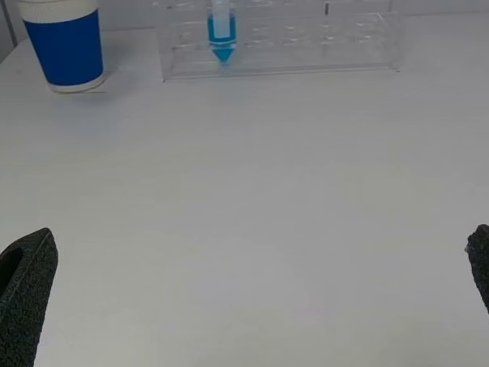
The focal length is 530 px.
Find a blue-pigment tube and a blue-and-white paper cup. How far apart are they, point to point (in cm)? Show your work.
Blue-pigment tube: pixel (220, 19), depth ~ 51.0 cm
Blue-and-white paper cup: pixel (63, 33), depth ~ 48.0 cm
Offset in the image plane ~ 14.7 cm
Depth offset = 51.0 - 48.0 = 3.0 cm
Total distance = sqrt(offset in the image plane**2 + depth offset**2) = sqrt(14.7**2 + 3.0**2) = 15.0 cm
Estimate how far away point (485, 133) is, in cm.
41.9
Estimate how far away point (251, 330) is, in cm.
27.8
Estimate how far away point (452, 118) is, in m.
0.441
